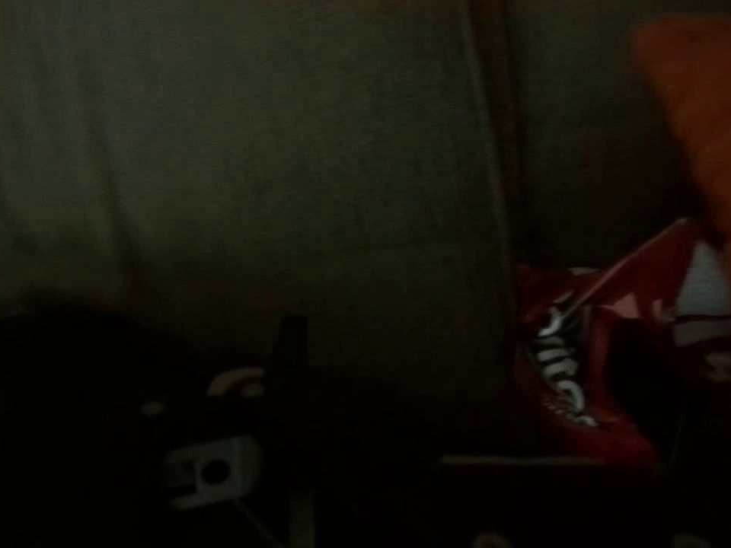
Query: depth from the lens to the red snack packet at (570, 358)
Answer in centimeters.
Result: About 24.6 centimeters
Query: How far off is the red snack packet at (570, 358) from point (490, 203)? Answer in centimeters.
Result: About 10.2 centimeters
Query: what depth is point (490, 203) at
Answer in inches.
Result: About 12.2 inches
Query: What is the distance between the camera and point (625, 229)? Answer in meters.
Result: About 0.304 meters
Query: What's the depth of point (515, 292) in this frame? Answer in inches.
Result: About 12.6 inches
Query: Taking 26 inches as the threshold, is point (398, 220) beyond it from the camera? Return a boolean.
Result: False
